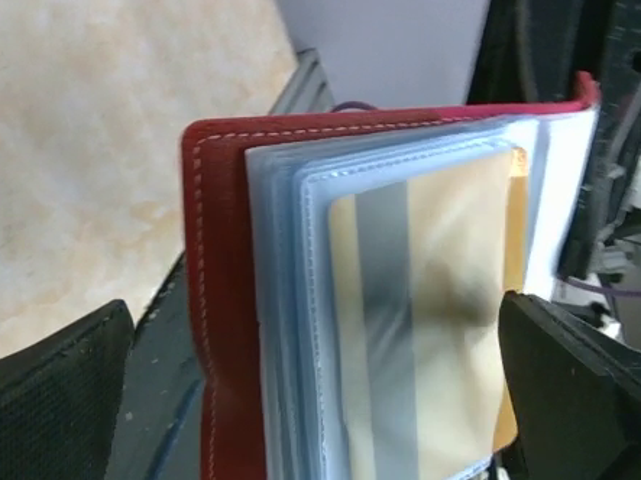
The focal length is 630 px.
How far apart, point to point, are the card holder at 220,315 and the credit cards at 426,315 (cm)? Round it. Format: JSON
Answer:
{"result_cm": 4}
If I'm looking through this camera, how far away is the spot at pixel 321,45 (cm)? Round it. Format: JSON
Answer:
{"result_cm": 78}
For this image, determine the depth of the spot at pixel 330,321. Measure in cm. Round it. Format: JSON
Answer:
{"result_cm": 12}
